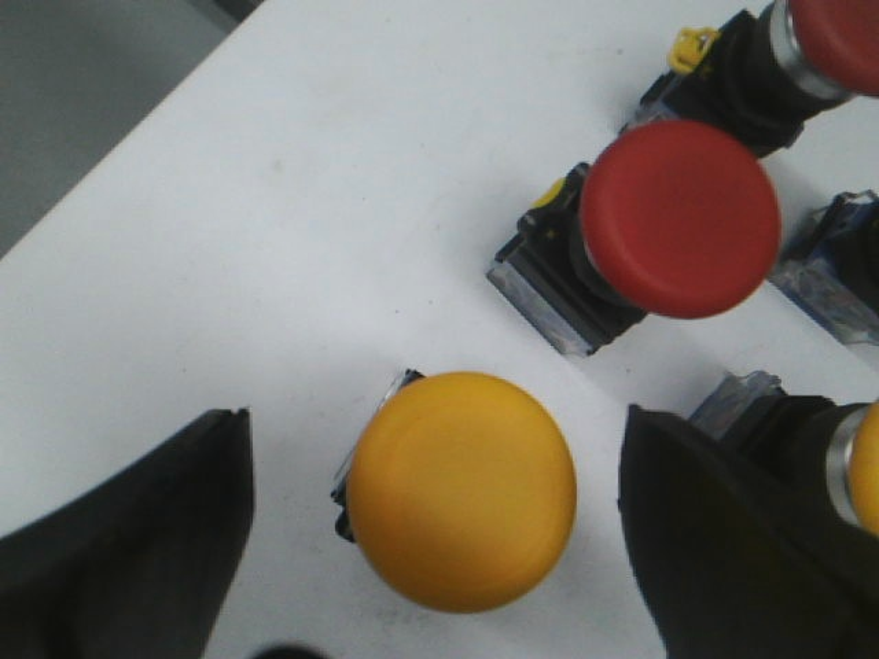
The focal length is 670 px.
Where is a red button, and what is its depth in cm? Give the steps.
Pixel: (679, 206)
Opposite edges: (609, 147), (753, 290)
Span in the image = sqrt((753 - 609)^2 + (290 - 147)^2) = 203 px
Actual span ≈ 3.8 cm
Distance from the camera = focal length * actual span / span in the image = 670 * 3.8 / 203 = 12.5 cm
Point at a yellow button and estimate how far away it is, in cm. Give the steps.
Pixel: (462, 486)
Opposite edges: (380, 410), (544, 574)
Span in the image = sqrt((544 - 380)^2 + (574 - 410)^2) = 232 px
Actual span ≈ 3.8 cm
Distance from the camera = focal length * actual span / span in the image = 670 * 3.8 / 232 = 11.0 cm
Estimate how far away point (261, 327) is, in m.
0.183
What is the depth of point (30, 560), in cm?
6.7
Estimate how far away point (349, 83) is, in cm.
19.9
